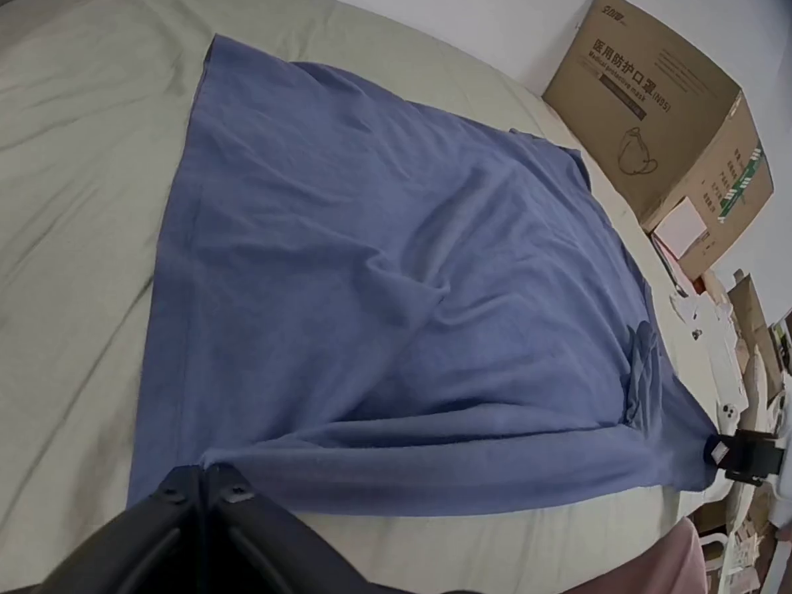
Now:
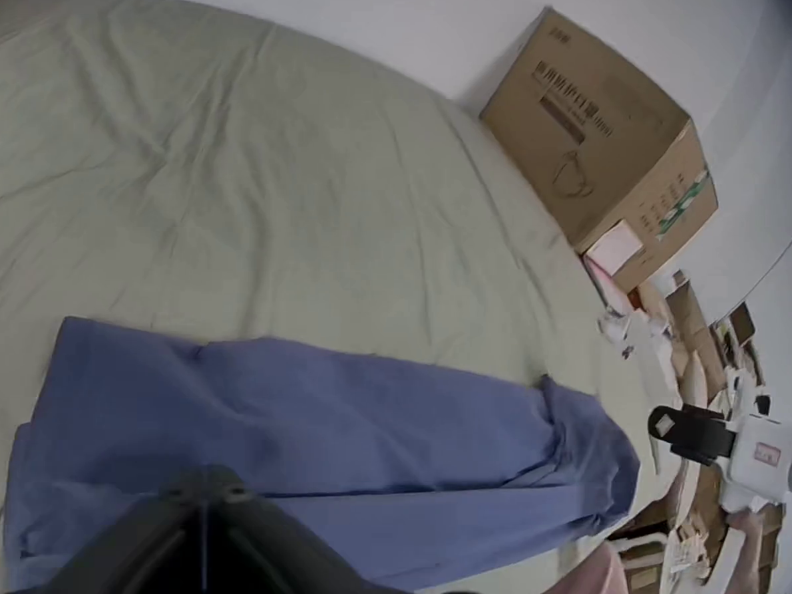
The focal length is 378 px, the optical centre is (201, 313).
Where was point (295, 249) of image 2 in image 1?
[387, 173]
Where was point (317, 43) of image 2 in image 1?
[381, 19]
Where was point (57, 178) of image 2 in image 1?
[147, 100]
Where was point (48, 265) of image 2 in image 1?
[143, 164]
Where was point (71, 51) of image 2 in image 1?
[146, 12]
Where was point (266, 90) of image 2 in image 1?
[339, 49]
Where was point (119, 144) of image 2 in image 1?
[206, 78]
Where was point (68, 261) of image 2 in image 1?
[163, 161]
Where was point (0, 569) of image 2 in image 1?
[66, 466]
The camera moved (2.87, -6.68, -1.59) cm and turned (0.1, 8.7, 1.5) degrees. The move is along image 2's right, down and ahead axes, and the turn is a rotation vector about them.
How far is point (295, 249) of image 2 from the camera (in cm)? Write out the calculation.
Same point in image 1: (387, 173)
Lens distortion: too large to triangulate
Depth by eye: about 31.9 cm
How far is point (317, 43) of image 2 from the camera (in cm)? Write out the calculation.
Same point in image 1: (381, 19)
Lens distortion: too large to triangulate
Depth by eye: about 75.8 cm
